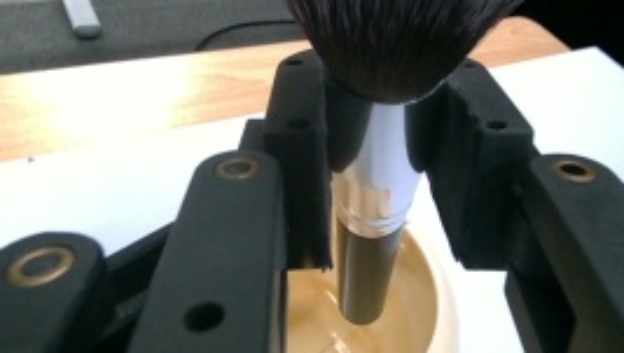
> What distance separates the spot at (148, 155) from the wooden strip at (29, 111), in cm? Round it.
~10 centimetres
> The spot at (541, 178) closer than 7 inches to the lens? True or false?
true
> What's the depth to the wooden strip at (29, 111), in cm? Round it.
The camera is 34 centimetres from the wooden strip at (29, 111).
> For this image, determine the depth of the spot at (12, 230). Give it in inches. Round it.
Approximately 10 inches.
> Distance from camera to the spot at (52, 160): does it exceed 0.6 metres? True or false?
false
